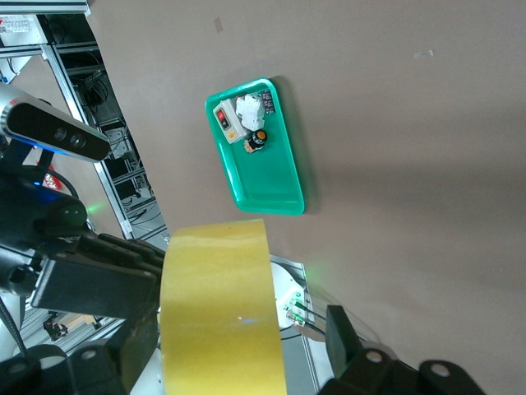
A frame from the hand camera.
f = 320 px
- tool tip to the tape (centimeters): 3.2
